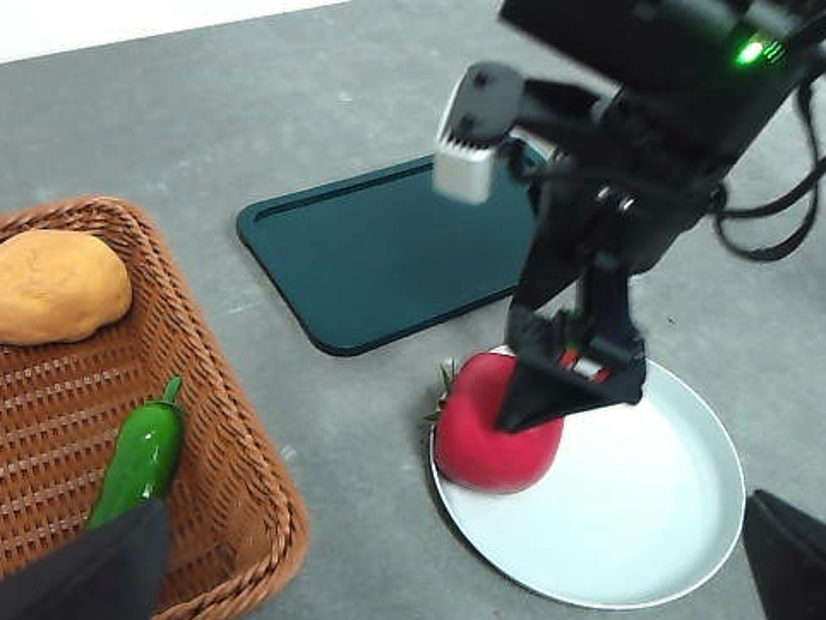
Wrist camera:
Query: Relative to the tomato at (487,458), which way is the wicker basket at (11,427) in the photo: right or left?
Result: left
Query: Seen from the wrist camera, is moving the tomato at (487,458) toward the orange-yellow rounded fruit at (53,285) a move to the right or to the left?
Result: left
Query: Getting the tomato at (487,458) to the green pepper means moving it which way on screen, right or left?
Result: left
Query: To be placed on the orange-yellow rounded fruit at (53,285), does the wicker basket at (11,427) have to go down or up in the frame?
Result: up
Query: To get to the tomato at (487,458), what vertical direction in the photo does the orange-yellow rounded fruit at (53,285) need to move in?
Result: down
